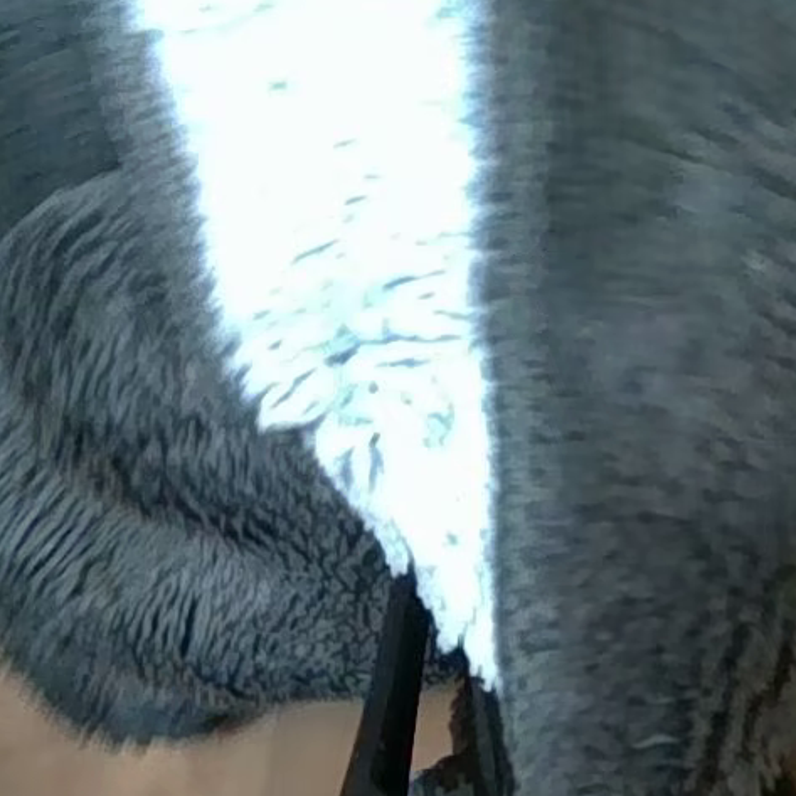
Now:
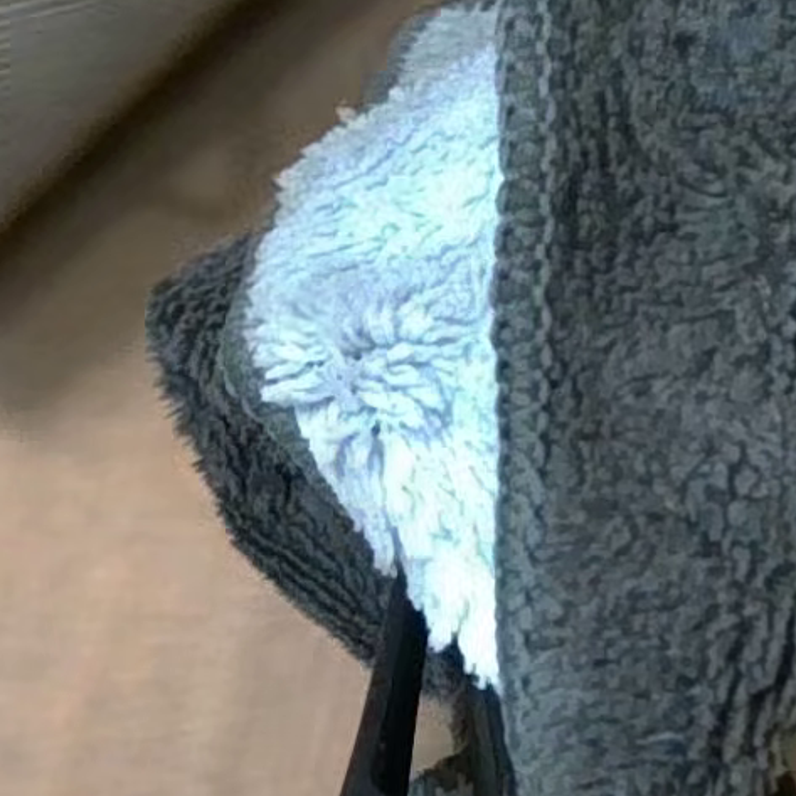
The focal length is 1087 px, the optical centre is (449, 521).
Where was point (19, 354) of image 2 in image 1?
out of view
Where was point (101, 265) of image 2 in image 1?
out of view
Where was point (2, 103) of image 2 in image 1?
out of view
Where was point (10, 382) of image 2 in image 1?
out of view
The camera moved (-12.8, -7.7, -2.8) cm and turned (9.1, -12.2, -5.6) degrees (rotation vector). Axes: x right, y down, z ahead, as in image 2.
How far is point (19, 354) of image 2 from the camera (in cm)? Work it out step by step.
Match in image 1: out of view, so can't triangulate
Depth ≈ 32.0 cm
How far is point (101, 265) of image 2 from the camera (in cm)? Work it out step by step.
Match in image 1: out of view, so can't triangulate
Depth ≈ 29.1 cm
